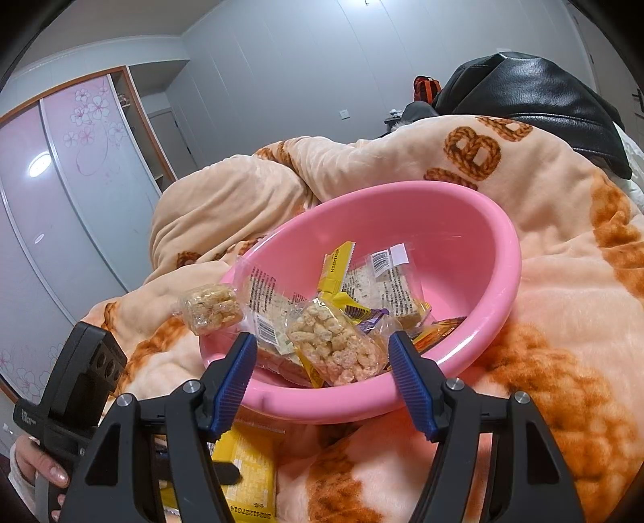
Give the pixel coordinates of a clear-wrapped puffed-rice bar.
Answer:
(336,348)

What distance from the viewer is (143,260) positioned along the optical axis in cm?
160.9

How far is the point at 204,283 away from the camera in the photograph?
31.2 centimetres

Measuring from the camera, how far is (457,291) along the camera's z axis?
9.00 inches

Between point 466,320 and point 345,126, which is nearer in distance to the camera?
point 466,320

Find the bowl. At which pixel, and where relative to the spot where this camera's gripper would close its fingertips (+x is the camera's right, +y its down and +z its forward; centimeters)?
[463,225], offset (14.3, -8.8, 8.8)

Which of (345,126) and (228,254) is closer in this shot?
(228,254)

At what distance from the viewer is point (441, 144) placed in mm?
265

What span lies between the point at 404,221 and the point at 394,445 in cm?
26.0

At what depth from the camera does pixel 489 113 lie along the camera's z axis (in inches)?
11.27

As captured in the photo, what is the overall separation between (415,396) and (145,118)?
8.081 ft

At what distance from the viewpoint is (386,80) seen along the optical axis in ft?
5.080

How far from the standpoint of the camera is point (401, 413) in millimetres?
141

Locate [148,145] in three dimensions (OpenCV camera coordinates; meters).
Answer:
(-1.467, -1.132, 1.535)

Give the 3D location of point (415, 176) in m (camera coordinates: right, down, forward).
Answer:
(0.134, -0.142, 0.311)

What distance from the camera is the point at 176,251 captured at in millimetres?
407

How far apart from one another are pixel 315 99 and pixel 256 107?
63.1 centimetres

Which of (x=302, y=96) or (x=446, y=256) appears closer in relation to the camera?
(x=446, y=256)

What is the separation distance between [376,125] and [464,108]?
1.809 meters
